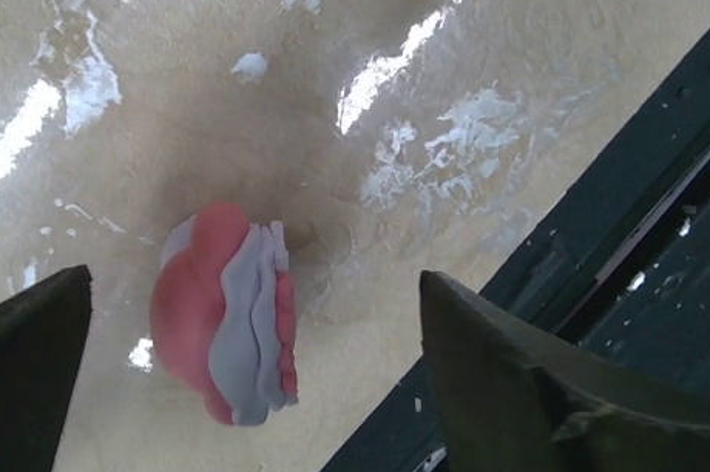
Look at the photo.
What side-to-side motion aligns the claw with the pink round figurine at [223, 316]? 0.6 centimetres to the left
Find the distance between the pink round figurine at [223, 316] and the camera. 13.6 centimetres
